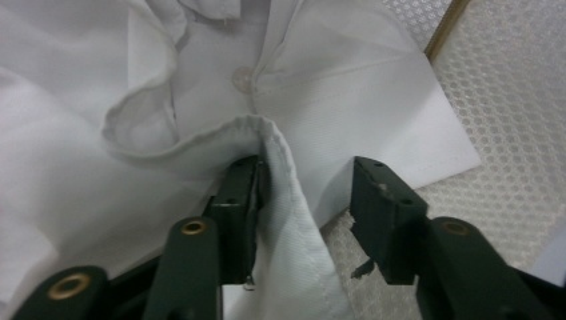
(1) Kindly provide the distance between the button at pixel (x=242, y=80) and the white garment at pixel (x=202, y=80).
Solution: 1.6 centimetres
(2) Does the button at pixel (x=242, y=80) lie farther from the camera than point (x=406, y=256)? Write 1 for yes and 0 for no.
Solution: 1
(3) For this image, determine the depth of the white garment at pixel (x=202, y=80).
Solution: 11.7 centimetres
(4) How far away from the viewer does point (x=102, y=58) sit?
Solution: 11.6 centimetres
(5) What's the distance from my viewpoint to point (x=140, y=184)?
Solution: 9.6 centimetres
(6) Checking: how far is point (x=459, y=160) from my camera right now?
Solution: 10.4 centimetres
